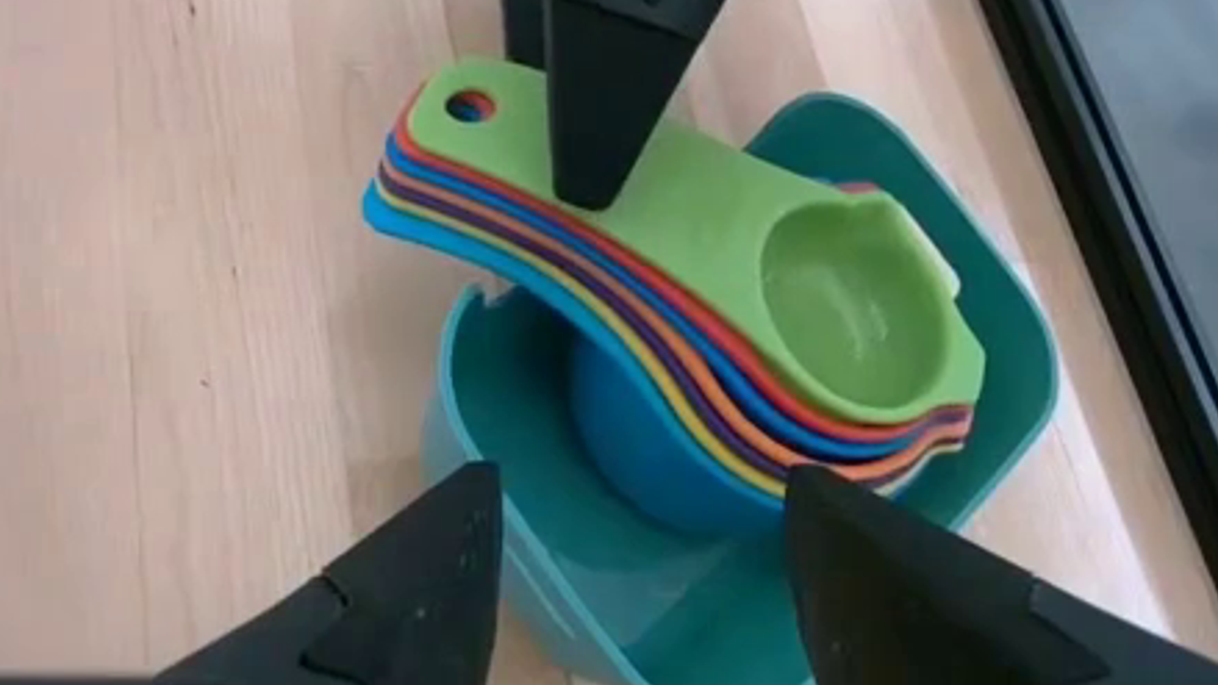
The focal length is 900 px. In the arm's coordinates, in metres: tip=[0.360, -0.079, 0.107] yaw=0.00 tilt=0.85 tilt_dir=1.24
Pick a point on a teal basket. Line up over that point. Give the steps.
Teal basket: at (997, 450)
Spot straight below the gripper: (520, 580)
Offset right in the image ≈ 0.126 m
Offset up in the image ≈ 0.041 m
Image right, in the arm's axes = (cos(yaw), sin(yaw)) = (cos(0.00), sin(0.00)) = (1.000, 0.000)
Image up, in the arm's axes = (-sin(yaw), cos(yaw)) = (0.000, 1.000)
Move = offset right × image right + offset up × image up = 0.126 × (1.000, 0.000) + 0.041 × (0.000, 1.000) = (0.126, 0.041) m
New position = tip + move = (0.360, -0.079) + (0.126, 0.041) = (0.486, -0.038) m
Distance to move = √(0.126² + 0.041²) = 0.133 m
Already lined up (within 0.02 m)? 0.133 ≥ 0.02, so no
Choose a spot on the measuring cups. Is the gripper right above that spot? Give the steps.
Measuring cups: at (775, 339)
Spot straight below the gripper: (520, 580)
Offset right in the image ≈ 0.052 m
Offset up in the image ≈ 0.050 m
Image right, in the arm's axes = (cos(yaw), sin(yaw)) = (cos(0.00), sin(0.00)) = (1.000, 0.000)
Image up, in the arm's axes = (-sin(yaw), cos(yaw)) = (0.000, 1.000)
Move = offset right × image right + offset up × image up = 0.052 × (1.000, 0.000) + 0.050 × (0.000, 1.000) = (0.052, 0.050) m
New position = tip + move = (0.360, -0.079) + (0.052, 0.050) = (0.412, -0.029) m
Distance to move = √(0.052² + 0.050²) = 0.072 m
Lined up (within 0.02 m)? 0.072 ≥ 0.02, so no
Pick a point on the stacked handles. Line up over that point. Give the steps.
Stacked handles: at (498, 156)
Spot straight below the gripper: (520, 580)
Offset right in the image ≈ -0.006 m
Offset up in the image ≈ 0.084 m
Image right, in the arm's axes = (cos(yaw), sin(yaw)) = (cos(0.00), sin(0.00)) = (1.000, 0.000)
Image up, in the arm's axes = (-sin(yaw), cos(yaw)) = (0.000, 1.000)
Move = offset right × image right + offset up × image up = -0.006 × (1.000, 0.000) + 0.084 × (0.000, 1.000) = (-0.006, 0.084) m
New position = tip + move = (0.360, -0.079) + (-0.006, 0.084) = (0.354, 0.005) m
Distance to move = √((-0.006)² + 0.084²) = 0.084 m
Already lined up (within 0.02 m)? 0.084 ≥ 0.02, so no
